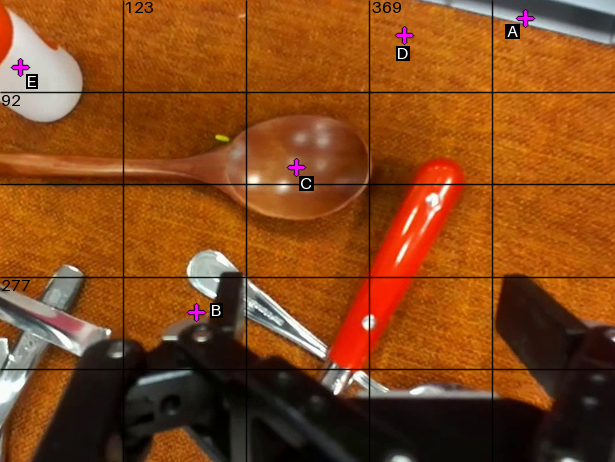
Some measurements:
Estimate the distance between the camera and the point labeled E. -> 6.4 inches
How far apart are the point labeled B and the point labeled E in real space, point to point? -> 4.3 inches
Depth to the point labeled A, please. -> 7.6 inches
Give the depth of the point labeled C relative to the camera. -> 7.0 inches
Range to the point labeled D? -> 7.7 inches
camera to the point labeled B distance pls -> 7.4 inches
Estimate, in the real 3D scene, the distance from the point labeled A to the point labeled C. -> 4.4 inches
